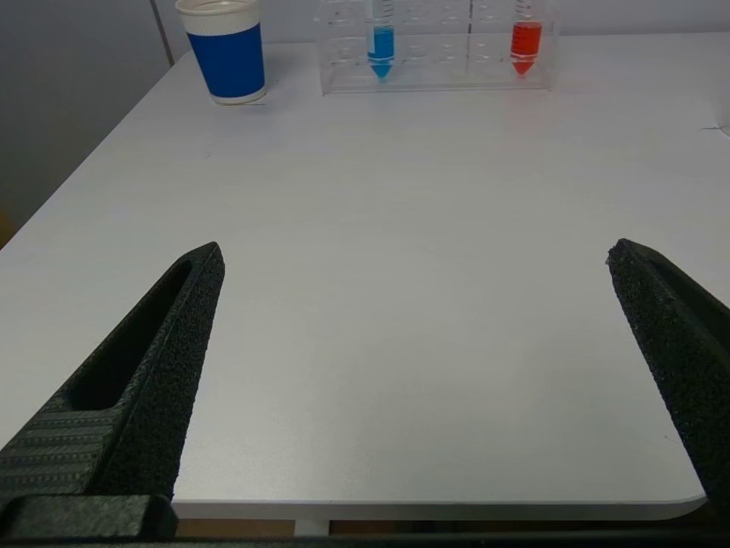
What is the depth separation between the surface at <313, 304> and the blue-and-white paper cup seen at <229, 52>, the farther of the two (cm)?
17.5
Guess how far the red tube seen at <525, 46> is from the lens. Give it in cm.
47.1
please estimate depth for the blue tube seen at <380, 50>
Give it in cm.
48.8
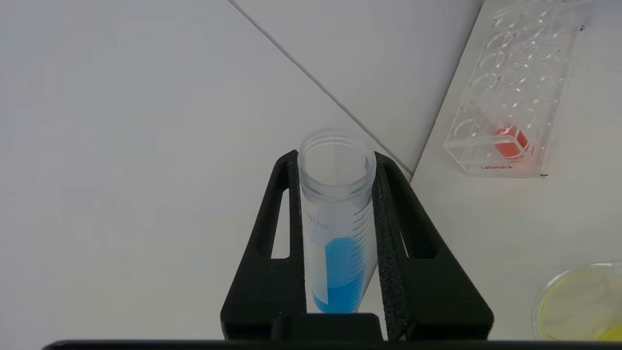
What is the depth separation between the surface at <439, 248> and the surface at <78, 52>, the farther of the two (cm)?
19.1
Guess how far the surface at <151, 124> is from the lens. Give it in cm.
30.3
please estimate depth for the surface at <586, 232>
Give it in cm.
29.7
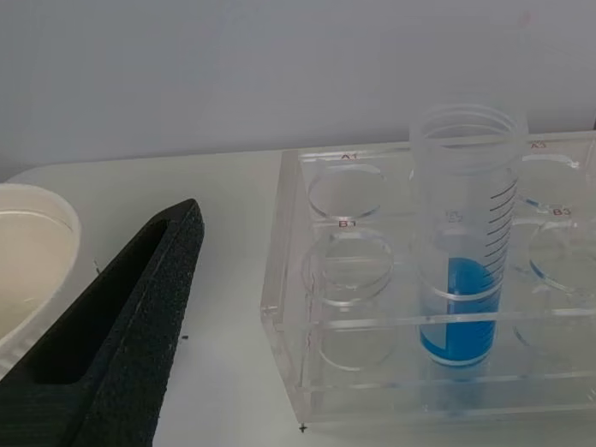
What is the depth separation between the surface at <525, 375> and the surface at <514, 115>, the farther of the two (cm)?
13.0
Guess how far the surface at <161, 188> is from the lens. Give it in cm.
34.9
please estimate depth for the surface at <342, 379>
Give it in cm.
22.2
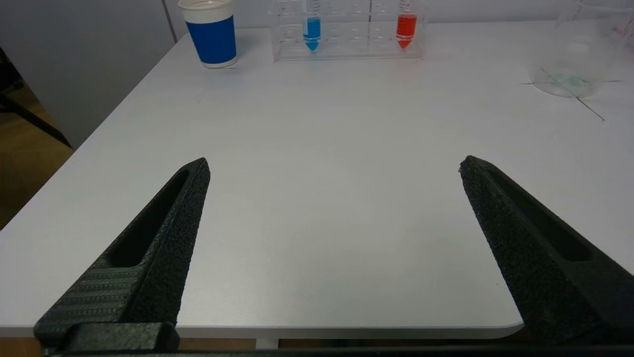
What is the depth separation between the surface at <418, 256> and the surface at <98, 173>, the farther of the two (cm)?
8.7
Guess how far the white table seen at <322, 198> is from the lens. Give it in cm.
28.8
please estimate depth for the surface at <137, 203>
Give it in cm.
29.4
